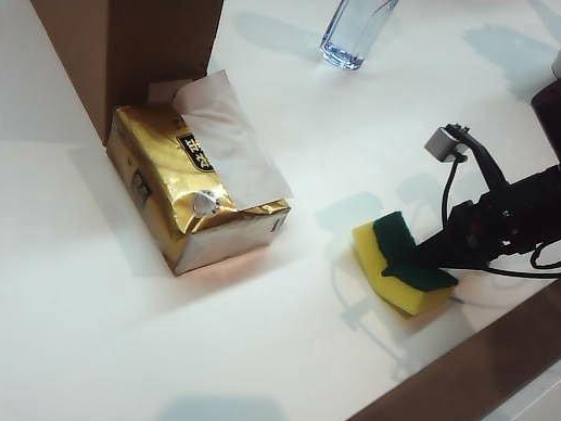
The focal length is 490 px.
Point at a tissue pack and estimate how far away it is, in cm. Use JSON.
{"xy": [194, 221], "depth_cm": 36.7}
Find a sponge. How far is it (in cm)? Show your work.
Position in the image: (413, 288)
Edges: (364, 225), (434, 307)
Span in the image = √((434 - 364)² + (307 - 225)²) = 108 px
Physical span ≈ 10.1 cm
Depth = focal length × physical span / span in the image = 490 × 10.1 / 108 = 45.8 cm
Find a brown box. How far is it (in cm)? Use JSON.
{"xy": [117, 48], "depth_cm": 36.5}
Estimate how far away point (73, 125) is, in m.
0.446
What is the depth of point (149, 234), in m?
0.413
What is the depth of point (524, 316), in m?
0.517
